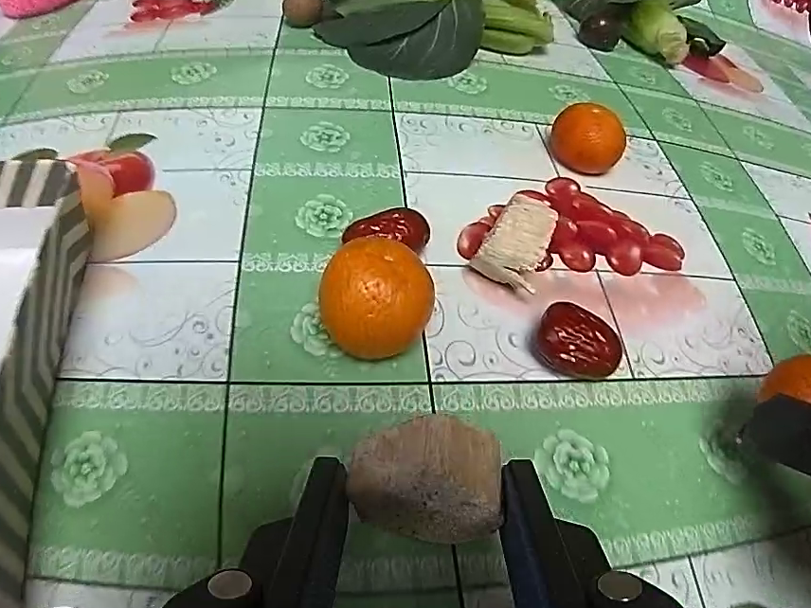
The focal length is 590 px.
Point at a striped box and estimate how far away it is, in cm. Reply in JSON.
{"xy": [16, 375], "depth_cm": 11.8}
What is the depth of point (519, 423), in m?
0.167
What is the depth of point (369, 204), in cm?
21.2
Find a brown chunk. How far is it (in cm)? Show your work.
Pixel: (425, 491)
Endpoints: (349, 476), (501, 481)
Apparent span = sqrt((501 - 349)**2 + (481 - 476)**2) = 152 px
Physical span ~ 3.0 cm
Depth = focal length * physical span / apparent span = 590 * 3.0 / 152 = 11.6 cm
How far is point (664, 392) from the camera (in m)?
0.181
